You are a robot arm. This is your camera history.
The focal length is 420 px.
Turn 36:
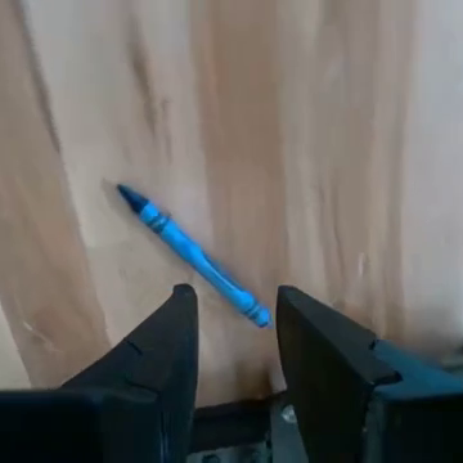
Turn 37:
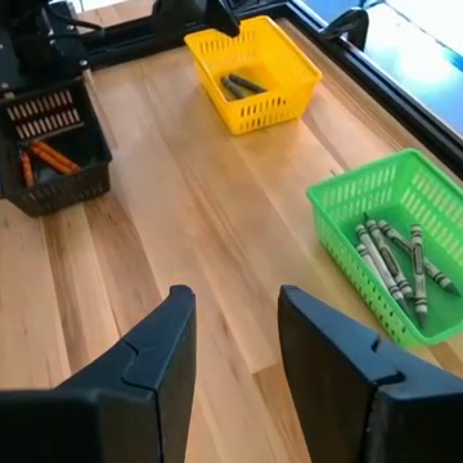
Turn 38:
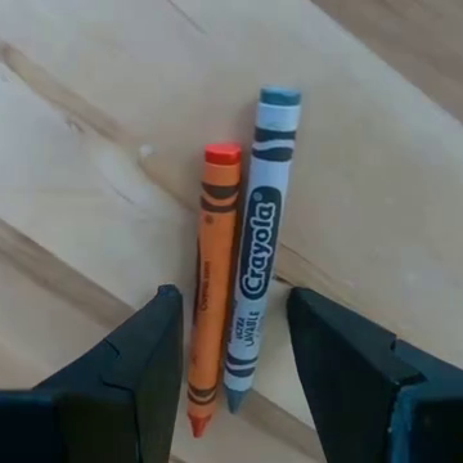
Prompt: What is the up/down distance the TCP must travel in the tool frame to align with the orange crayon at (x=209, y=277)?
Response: 9 mm up

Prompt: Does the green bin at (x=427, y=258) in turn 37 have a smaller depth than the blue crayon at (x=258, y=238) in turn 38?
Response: No

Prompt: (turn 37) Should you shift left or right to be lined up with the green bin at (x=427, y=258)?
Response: Right

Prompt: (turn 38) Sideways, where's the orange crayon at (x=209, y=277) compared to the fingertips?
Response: 9 mm to the left

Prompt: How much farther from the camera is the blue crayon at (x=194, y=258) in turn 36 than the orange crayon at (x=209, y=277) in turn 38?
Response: 78 mm

